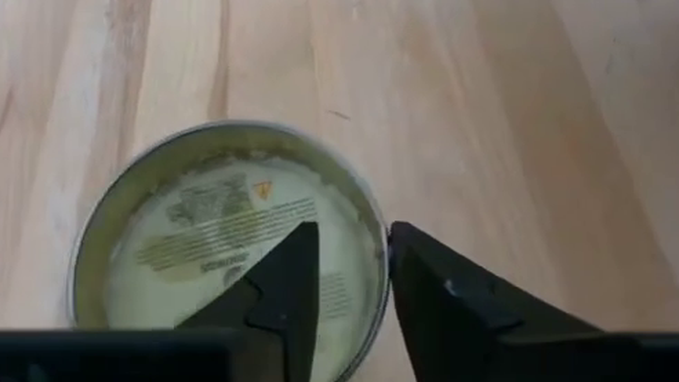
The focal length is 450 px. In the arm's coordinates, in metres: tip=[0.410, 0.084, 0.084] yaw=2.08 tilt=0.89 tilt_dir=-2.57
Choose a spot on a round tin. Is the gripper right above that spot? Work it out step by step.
Round tin: at (210, 199)
Where the gripper would land: (351, 254)
Gap right in the image ≈ -0.039 m
Gap up in the image ≈ 0.017 m
Image right, in the arm's axes = (cos(yaw), sin(yaw)) = (cos(2.08), sin(2.08)) = (-0.487, 0.873)
Image up, in the arm's axes = (-sin(yaw), cos(yaw)) = (-0.873, -0.487)
Move = gap right × image right + gap up × image up = -0.039 × (-0.487, 0.873) + 0.017 × (-0.873, -0.487) = (0.004, -0.042) m
New position = tip + move = (0.410, 0.084) + (0.004, -0.042) = (0.414, 0.042) m
Distance to move = √(0.004² + (-0.042)²) = 0.042 m
Lined up (within 0.02 m)? 0.042 ≥ 0.02, so no
